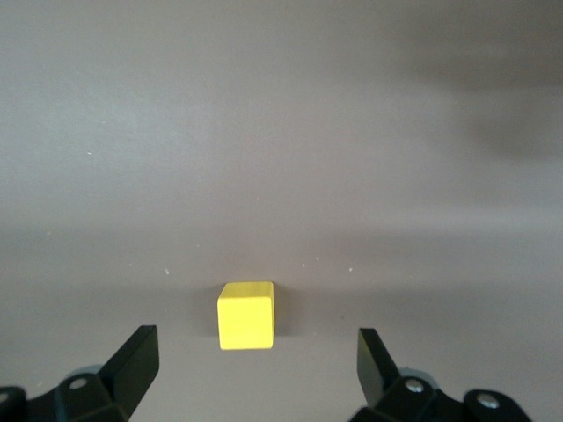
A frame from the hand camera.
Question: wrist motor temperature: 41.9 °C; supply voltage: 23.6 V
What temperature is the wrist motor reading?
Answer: 41.9 °C

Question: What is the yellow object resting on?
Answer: a grey surface

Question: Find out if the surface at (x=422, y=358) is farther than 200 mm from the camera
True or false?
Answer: true

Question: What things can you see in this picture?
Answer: yellow block, black gripper fingers, grey surface

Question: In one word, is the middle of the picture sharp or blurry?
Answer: sharp

